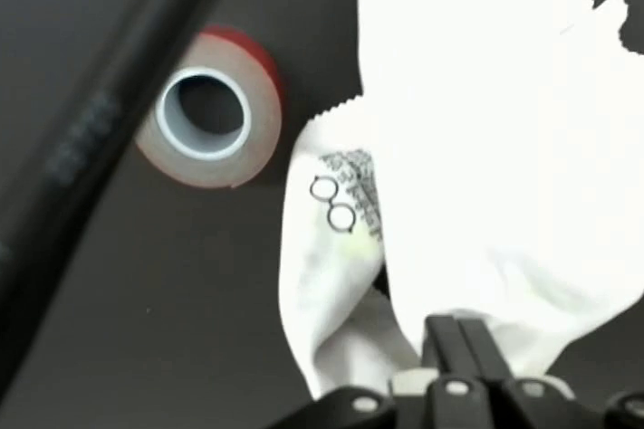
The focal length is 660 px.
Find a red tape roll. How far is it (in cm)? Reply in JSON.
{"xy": [212, 160], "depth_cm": 23.4}
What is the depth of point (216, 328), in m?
0.299
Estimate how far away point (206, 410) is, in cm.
32.3
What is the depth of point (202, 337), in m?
0.302
